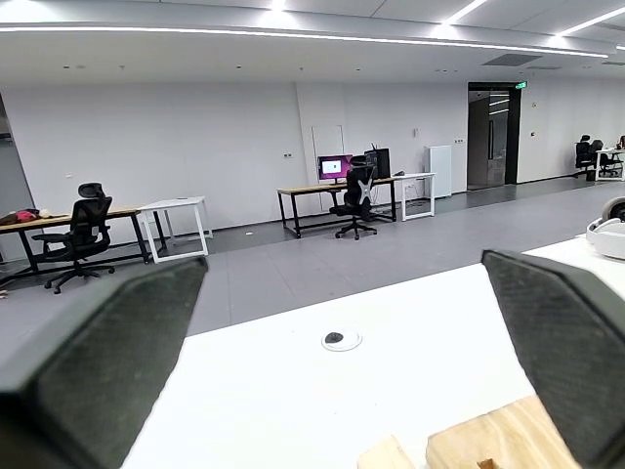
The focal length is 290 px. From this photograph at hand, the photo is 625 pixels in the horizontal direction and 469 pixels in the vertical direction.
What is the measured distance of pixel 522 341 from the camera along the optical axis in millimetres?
75

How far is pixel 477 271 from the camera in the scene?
0.641 metres

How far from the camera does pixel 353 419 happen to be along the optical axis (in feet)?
0.964

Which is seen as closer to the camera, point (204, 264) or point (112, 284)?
point (112, 284)

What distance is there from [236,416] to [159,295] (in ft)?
0.954

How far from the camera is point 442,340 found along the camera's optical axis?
41.3 cm

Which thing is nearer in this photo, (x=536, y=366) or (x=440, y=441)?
(x=536, y=366)

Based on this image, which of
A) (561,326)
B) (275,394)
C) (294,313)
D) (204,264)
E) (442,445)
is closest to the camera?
(561,326)

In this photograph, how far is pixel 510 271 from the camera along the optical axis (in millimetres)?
79

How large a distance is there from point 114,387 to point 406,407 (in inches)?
11.91

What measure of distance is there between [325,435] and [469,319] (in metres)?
0.291

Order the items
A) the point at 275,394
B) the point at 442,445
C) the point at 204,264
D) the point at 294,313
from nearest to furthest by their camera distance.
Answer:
1. the point at 204,264
2. the point at 442,445
3. the point at 275,394
4. the point at 294,313

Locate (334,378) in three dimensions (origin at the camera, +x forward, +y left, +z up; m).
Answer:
(0.352, -0.005, -0.155)

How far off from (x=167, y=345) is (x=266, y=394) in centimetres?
29.9

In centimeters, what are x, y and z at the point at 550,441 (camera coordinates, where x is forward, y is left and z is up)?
(22.4, -16.8, -14.8)

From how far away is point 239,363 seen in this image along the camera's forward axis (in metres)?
0.394

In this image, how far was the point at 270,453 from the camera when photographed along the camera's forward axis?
0.870 ft

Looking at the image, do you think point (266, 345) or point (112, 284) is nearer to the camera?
point (112, 284)

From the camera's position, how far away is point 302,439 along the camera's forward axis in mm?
277

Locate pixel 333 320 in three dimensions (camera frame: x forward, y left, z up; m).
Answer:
(0.483, -0.005, -0.118)

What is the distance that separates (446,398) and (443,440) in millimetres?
83

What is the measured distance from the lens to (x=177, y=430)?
0.977 feet

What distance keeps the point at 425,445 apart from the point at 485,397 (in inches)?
3.96
